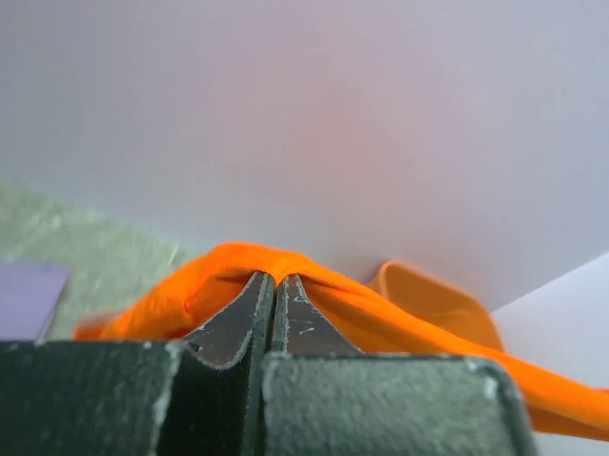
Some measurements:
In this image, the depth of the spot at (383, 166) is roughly 0.71 meters.
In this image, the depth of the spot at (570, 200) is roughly 0.79 meters.
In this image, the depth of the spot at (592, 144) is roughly 0.70 meters.
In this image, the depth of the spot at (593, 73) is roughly 0.61 meters.
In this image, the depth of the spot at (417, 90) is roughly 0.61 meters.
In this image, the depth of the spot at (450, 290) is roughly 1.00 meters.
